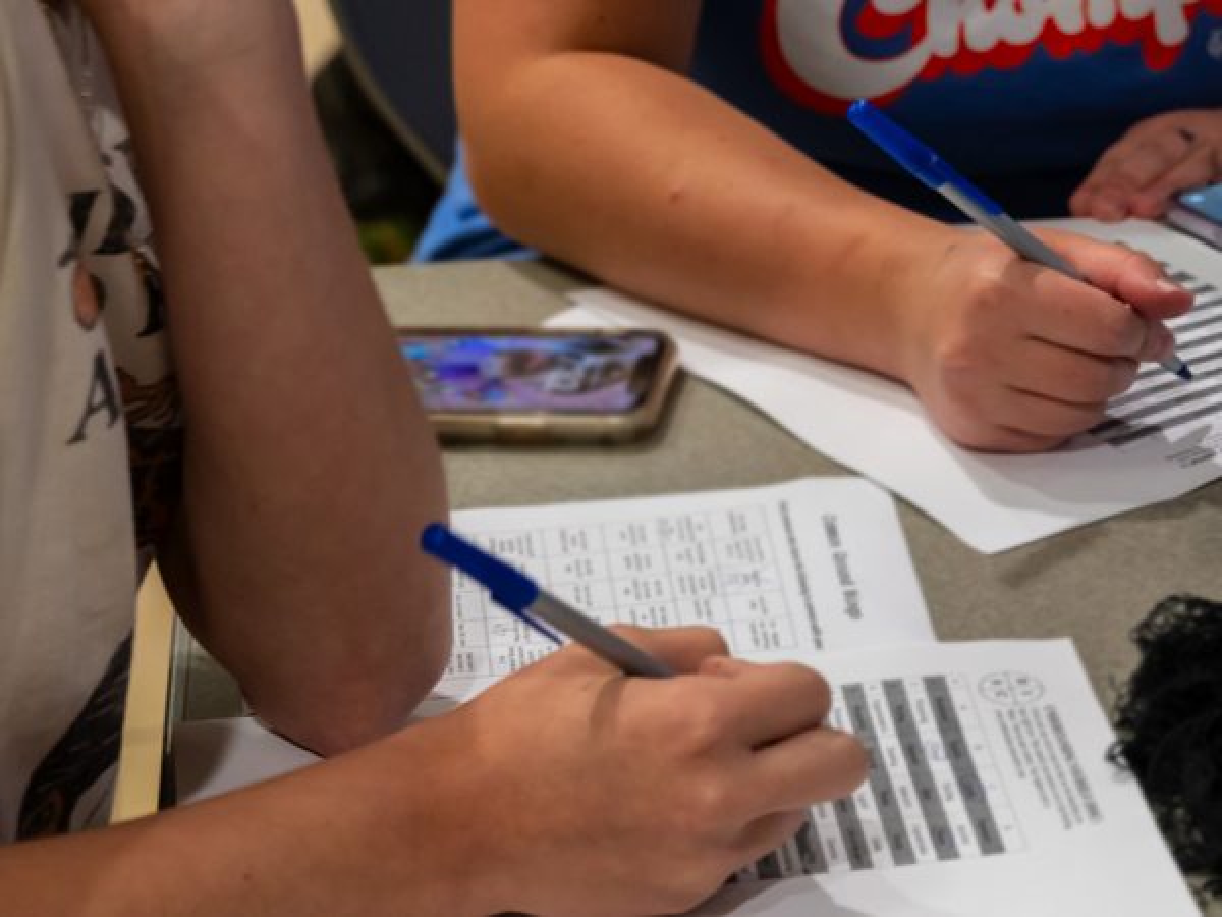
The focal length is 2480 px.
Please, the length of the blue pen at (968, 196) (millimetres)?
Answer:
163
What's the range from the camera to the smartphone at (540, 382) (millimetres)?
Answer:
1066
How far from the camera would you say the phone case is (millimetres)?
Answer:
1044
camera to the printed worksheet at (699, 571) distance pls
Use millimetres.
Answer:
972
